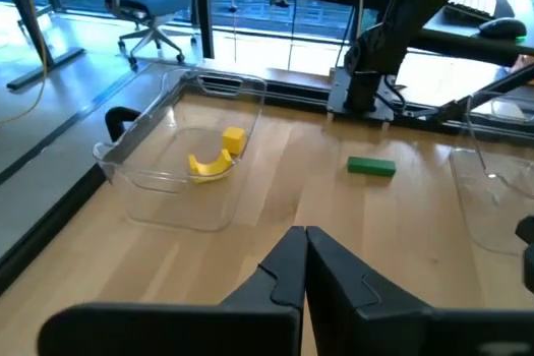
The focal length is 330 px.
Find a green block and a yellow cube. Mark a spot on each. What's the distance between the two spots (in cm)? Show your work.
Green block: pixel (369, 166), depth ≈ 53.7 cm
Yellow cube: pixel (234, 138), depth ≈ 54.0 cm
Offset across the image ≈ 22.6 cm
Depth offset = 54.0 − 53.7 = 0.3 cm
Distance = √(offset across the image² + depth offset²) = √(22.6² + 0.3²) = 22.6 cm
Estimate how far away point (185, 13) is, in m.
3.158
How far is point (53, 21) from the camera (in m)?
3.479
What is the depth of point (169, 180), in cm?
38.3
